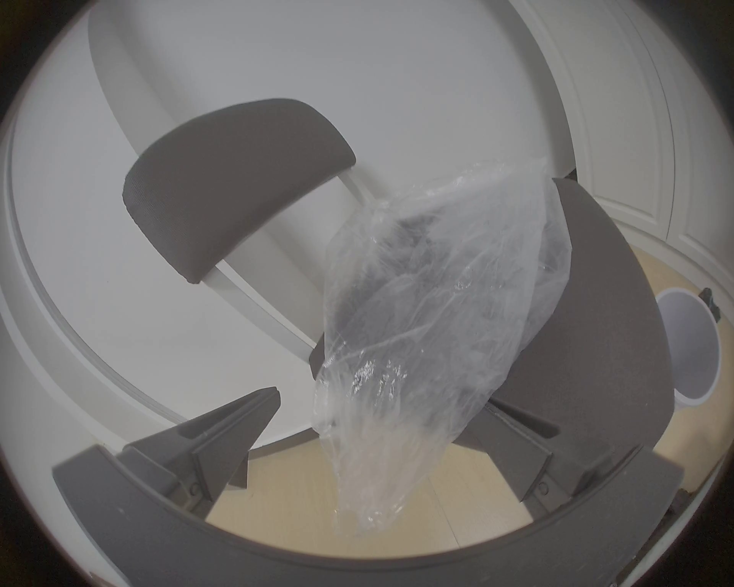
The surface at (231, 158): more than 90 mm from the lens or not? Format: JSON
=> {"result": true}
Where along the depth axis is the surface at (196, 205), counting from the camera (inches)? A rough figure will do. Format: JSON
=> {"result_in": 6}
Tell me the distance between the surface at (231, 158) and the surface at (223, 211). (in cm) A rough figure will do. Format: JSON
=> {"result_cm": 8}
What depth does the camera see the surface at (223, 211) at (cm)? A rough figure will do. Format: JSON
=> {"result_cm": 19}
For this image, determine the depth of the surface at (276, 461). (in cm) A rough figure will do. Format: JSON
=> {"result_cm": 62}
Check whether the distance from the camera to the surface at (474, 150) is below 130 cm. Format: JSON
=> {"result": true}
